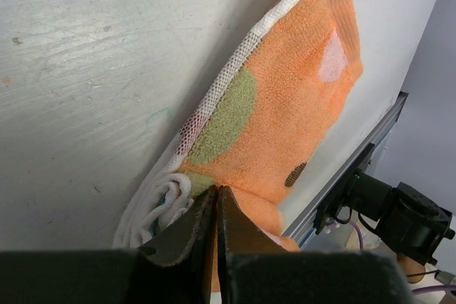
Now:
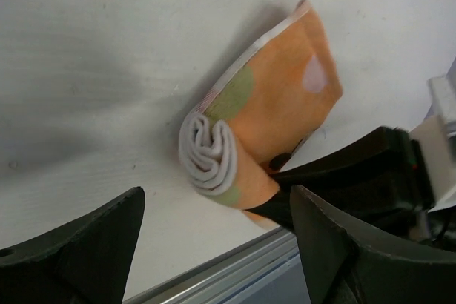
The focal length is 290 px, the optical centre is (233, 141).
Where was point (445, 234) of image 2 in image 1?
out of view
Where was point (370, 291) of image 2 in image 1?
on the gripper
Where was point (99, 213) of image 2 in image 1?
on the gripper
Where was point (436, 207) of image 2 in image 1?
out of view
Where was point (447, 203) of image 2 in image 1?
out of view
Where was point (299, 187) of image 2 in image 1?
on the gripper
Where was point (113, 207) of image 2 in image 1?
on the gripper
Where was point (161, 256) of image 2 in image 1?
out of view
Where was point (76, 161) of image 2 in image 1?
out of view
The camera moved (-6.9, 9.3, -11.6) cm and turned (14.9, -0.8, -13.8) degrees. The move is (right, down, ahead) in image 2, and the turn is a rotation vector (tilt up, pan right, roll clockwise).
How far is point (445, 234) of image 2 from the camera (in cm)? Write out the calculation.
In image 1: out of view, so can't triangulate
Estimated depth ≈ 20.0 cm
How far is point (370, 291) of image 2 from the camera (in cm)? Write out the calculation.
In image 1: it moves with the camera, so can't triangulate
Estimated depth ≈ 6.6 cm
